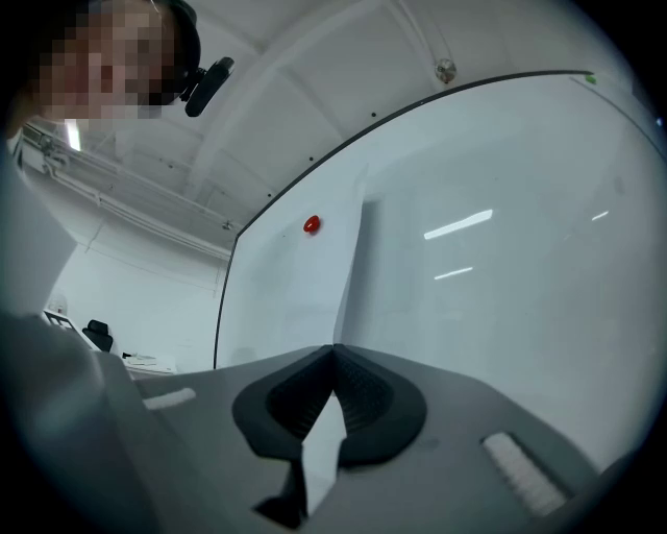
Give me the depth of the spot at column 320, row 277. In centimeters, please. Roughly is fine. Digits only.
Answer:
19
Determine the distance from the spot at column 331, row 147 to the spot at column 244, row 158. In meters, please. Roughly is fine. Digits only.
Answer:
1.35
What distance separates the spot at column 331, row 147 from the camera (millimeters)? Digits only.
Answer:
1953
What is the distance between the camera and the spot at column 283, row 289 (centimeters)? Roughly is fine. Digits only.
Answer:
23
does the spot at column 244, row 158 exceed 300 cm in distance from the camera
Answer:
No.
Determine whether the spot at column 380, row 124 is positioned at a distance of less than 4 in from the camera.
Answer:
No.
